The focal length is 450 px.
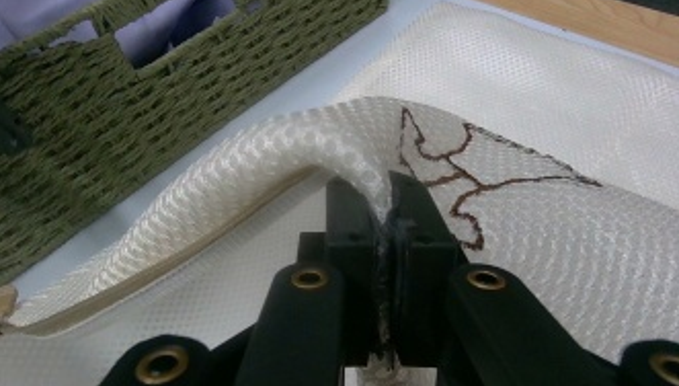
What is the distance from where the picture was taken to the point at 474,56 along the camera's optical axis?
337 mm

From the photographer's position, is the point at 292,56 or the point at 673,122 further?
the point at 292,56

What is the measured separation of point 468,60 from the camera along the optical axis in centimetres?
33.7

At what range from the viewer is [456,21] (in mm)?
357

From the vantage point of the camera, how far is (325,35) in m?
0.36

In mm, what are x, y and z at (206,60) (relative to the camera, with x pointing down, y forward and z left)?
(-89, 295, 90)

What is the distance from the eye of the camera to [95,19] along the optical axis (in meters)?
0.23

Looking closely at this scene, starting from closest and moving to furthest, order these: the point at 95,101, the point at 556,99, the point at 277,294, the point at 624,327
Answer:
the point at 277,294, the point at 624,327, the point at 95,101, the point at 556,99

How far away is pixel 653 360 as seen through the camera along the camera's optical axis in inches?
2.37

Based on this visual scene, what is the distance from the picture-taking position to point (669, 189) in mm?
259

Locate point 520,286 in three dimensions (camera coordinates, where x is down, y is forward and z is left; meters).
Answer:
(0.015, 0.073, -0.029)

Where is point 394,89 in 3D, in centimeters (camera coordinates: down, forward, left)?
(-7.7, 33.2, -4.1)

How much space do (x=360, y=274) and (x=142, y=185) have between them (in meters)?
0.27

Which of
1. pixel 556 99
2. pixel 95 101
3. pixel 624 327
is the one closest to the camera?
pixel 624 327

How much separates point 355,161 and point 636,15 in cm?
41.1

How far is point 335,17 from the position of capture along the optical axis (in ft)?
1.19

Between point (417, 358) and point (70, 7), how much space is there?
30.1 cm

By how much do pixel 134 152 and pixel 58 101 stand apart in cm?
5.9

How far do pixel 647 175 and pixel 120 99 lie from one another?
318 mm

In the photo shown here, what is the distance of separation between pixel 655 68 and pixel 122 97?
350mm

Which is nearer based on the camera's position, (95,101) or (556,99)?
(95,101)

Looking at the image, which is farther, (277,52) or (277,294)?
(277,52)

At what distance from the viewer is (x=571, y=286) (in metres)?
0.18
